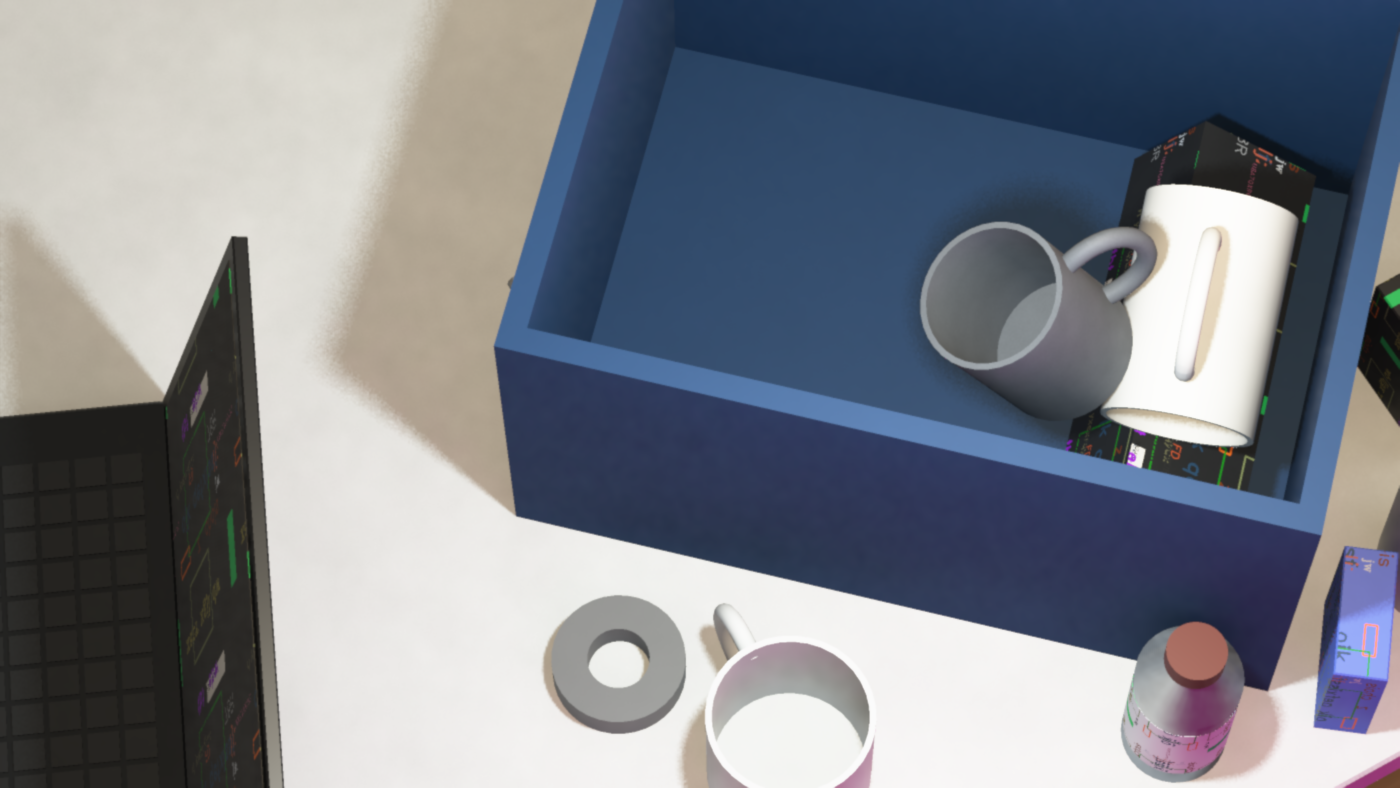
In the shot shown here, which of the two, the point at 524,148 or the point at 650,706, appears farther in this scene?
the point at 524,148

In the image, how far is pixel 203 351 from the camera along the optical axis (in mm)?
2137

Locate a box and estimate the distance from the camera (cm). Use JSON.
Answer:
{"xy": [1356, 640], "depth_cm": 211.2}

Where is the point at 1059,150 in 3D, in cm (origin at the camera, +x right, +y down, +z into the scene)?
(19.5, -13.2, 230.9)

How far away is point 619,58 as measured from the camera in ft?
7.003

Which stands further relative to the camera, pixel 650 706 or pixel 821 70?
pixel 821 70

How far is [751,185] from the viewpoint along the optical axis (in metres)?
2.303

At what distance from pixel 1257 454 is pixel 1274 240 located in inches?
7.08

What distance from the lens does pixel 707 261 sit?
2.285 m

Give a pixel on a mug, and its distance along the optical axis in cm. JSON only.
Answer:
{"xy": [786, 713], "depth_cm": 218.3}

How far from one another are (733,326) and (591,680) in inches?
8.58

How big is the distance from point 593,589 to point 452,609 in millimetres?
74

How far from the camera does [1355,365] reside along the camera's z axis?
202.1 cm

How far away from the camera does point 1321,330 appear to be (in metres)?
2.233

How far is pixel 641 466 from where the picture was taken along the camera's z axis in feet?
6.963

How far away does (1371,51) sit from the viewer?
7.057ft

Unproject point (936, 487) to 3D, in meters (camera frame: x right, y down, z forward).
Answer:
(0.114, 0.045, 2.052)

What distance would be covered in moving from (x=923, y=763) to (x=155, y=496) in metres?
0.423
